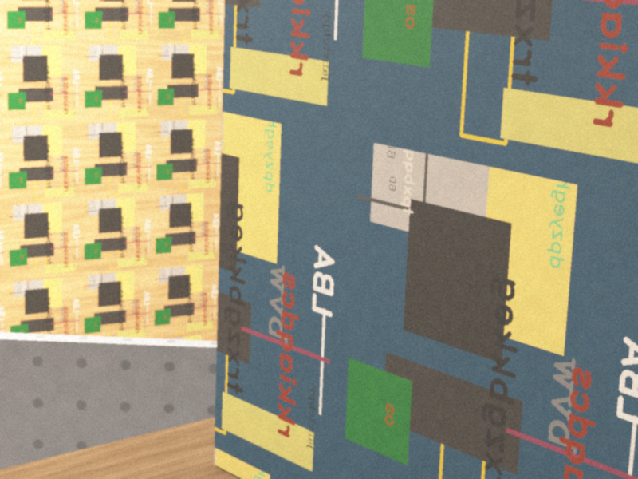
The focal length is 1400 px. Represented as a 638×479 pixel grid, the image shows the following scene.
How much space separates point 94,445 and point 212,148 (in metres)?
1.729

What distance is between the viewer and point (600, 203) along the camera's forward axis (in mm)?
353

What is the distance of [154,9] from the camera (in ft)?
9.499

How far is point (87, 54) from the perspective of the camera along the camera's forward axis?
2845 millimetres

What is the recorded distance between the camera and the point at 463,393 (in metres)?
0.398

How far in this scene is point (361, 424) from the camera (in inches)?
17.02

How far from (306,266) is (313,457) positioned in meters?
0.062

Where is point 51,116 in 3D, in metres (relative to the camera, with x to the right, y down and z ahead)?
(-0.540, -0.247, 2.836)

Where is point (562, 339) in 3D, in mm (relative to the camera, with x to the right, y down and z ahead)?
(64, 26, 368)

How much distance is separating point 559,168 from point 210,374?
38.93 inches

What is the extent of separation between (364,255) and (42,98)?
2.480m

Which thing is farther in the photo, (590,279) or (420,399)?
(420,399)

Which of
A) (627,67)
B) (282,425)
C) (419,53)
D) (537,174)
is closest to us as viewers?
(627,67)

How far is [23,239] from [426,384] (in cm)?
253.4

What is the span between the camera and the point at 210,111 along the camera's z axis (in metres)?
3.006

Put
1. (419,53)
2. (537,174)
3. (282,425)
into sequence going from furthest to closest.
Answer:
(282,425) > (419,53) > (537,174)

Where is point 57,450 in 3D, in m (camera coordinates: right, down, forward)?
(-0.251, 0.202, 1.345)

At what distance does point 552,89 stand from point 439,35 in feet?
0.138

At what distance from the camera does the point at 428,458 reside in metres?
0.412

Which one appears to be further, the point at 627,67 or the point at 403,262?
the point at 403,262

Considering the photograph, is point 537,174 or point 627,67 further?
point 537,174

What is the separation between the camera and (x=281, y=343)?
1.502 feet

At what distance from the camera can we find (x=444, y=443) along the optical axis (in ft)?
1.331
